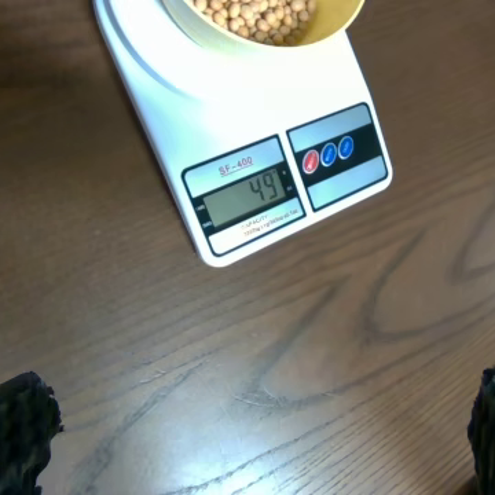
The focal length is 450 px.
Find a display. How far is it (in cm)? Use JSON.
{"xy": [256, 191], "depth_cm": 27.5}
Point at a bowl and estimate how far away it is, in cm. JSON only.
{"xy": [195, 28], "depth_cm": 21.8}
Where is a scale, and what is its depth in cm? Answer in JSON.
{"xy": [261, 128], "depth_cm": 27.4}
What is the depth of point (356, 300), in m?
0.320
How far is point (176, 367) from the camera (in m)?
0.269
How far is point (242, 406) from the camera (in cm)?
28.4
